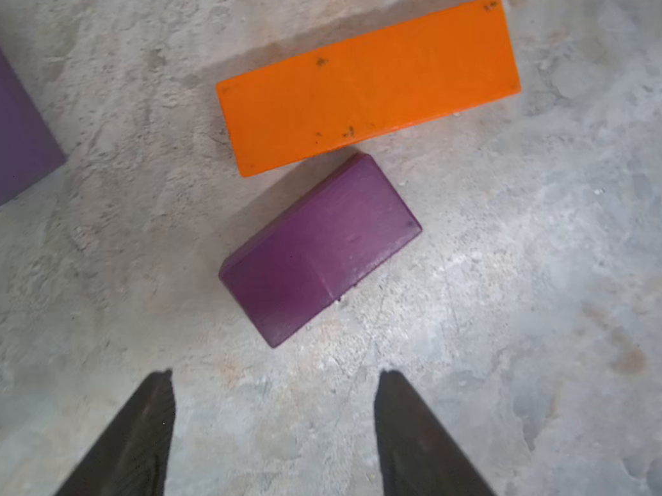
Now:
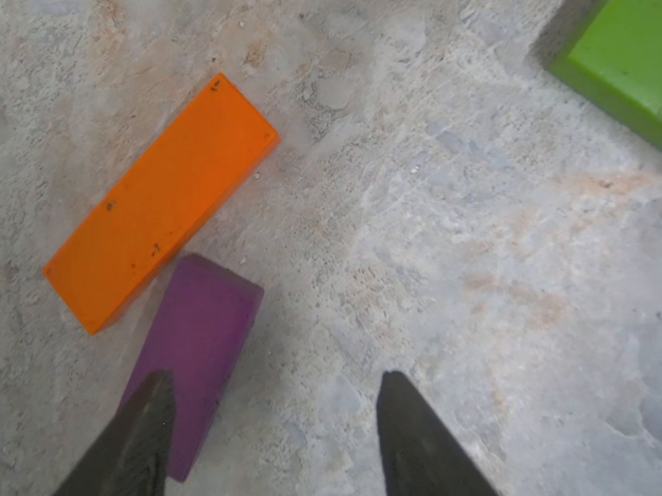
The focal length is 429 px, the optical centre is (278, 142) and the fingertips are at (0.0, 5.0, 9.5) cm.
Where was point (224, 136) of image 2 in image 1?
[471, 62]
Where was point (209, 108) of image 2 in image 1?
[470, 25]
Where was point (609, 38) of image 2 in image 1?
out of view
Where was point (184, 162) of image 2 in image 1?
[417, 63]
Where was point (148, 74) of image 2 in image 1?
out of view
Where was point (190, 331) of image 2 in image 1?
[344, 225]
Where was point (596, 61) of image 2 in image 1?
out of view
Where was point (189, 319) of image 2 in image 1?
[349, 214]
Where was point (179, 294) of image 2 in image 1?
[348, 187]
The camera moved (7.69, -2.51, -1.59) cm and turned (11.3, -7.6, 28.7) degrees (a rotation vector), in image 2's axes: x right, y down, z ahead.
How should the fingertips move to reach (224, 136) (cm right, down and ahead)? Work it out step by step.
Same point in image 1: (471, 62)
Lens distortion: small
Without the rotation = (471, 62) rotated by (-11.3, 7.6, -28.7) degrees = (488, 43)
Shift in x = 488 − 224 = 264 px
Pixels from centre = 488 − 278 = 210 px
Depth = (focal length × move right − pixels from centre × move ahead) ÷ shift = (429 × 7.69 − 210 × (-1.59)) ÷ 264 = (3299.01 − (-333.9)) ÷ 264 = 3632.91 ÷ 264 = 13.8 cm
Right of the camera = (x − centre x) × depth ÷ focal length = (224 − 278) × 13.8 ÷ 429 = -1.7 cm
Down from the camera = (y − centre y) × depth ÷ focal length = (136 − 142) × 13.8 ÷ 429 = -0.2 cm
Offset = (right, down, depth) − fingertips = (-1.7, -0.2, 13.8) − (0.0, 5.0, 9.5) = (-1.7, -5.2, 4.3) cm
Would closing now pinch that exact spot? no
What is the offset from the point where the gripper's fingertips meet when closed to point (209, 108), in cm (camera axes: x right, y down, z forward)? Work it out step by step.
Same point in image 1: (470, 25)
Lens distortion: small
Without the rotation = (470, 25) rotated by (-11.3, 7.6, -28.7) degrees = (466, 14)
Shift in x = 466 − 209 = 257 px
Pixels from centre = 466 − 278 = 188 px
Depth = (focal length × move right − pixels from centre × move ahead) ÷ shift = (429 × 7.69 − 188 × (-1.59)) ÷ 257 = (3299.01 − (-298.92)) ÷ 257 = 3597.93 ÷ 257 = 14.0 cm
Right of the camera = (x − centre x) × depth ÷ focal length = (209 − 278) × 14.0 ÷ 429 = -2.3 cm
Down from the camera = (y − centre y) × depth ÷ focal length = (108 − 142) × 14.0 ÷ 429 = -1.1 cm
Offset = (right, down, depth) − fingertips = (-2.3, -1.1, 14.0) − (0.0, 5.0, 9.5) = (-2.3, -6.1, 4.5) cm
Would closing now pinch that exact spot? no
